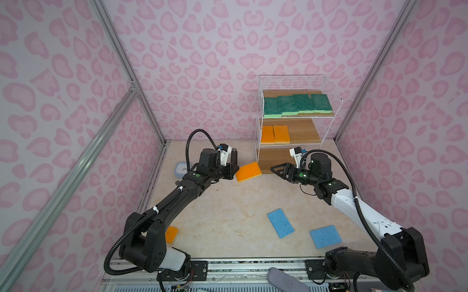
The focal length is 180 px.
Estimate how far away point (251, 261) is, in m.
0.78
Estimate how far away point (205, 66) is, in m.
0.91
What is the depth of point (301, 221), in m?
0.89
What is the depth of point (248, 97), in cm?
103.2
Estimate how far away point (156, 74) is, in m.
0.92
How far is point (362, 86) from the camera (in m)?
0.97
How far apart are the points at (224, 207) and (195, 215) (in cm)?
15.1
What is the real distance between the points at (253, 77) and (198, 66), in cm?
28.3
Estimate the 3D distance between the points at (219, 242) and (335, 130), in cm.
100.2
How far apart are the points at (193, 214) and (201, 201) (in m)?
0.07
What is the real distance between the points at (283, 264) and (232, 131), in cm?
79.8
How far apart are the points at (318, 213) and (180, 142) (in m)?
0.94
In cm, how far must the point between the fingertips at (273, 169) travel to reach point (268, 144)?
14.0
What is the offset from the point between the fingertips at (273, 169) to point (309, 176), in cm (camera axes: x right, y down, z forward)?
11.3, 1.7, -10.8
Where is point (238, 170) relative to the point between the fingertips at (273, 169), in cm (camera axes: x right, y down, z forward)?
-15.4, 0.4, 3.9
